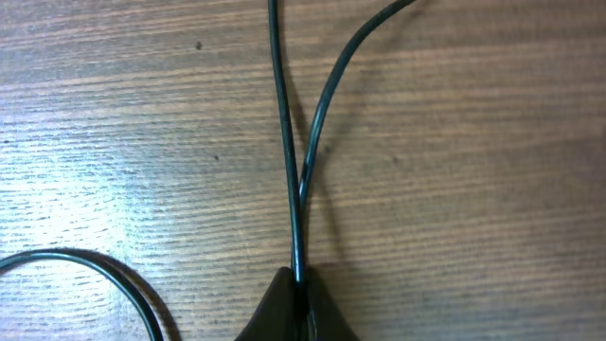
Estimate how far from the lens the surface at x=481, y=126 is. Report lengths in inches. Return JSON. -> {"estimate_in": 4.1}
Estimate how far from the lens the surface at x=369, y=320 is. Report lengths in inches. Return JSON. -> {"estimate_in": 3.8}
Estimate how far from the lens the surface at x=195, y=307 is. Report lengths in inches. Return JSON. -> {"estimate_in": 3.9}
Estimate how far from the lens the surface at x=420, y=267 is. Report lengths in inches. Return JSON. -> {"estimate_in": 3.9}
Estimate how far from the lens the surface at x=456, y=315 is. Report lengths in inches. Return JSON. -> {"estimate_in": 3.8}
